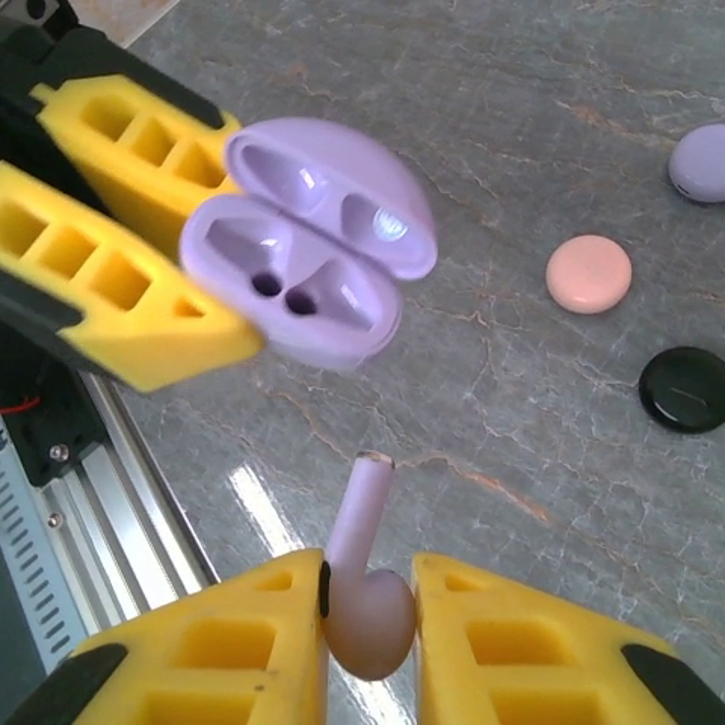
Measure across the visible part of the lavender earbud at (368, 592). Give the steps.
Physical size ≈ 3.3 cm
Edges: (368, 452), (368, 680)
Apparent size = 680 - 452 = 228 px
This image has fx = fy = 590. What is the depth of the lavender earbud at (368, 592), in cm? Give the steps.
Depth = focal length * physical size / apparent size = 590 * 3.3 / 228 = 8.5 cm
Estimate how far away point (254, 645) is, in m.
0.071
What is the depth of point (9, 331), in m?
0.424
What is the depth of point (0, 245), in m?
0.118
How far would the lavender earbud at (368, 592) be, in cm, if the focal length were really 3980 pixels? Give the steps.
Depth = focal length * physical size / apparent size = 3980 * 3.3 / 228 = 57.6 cm
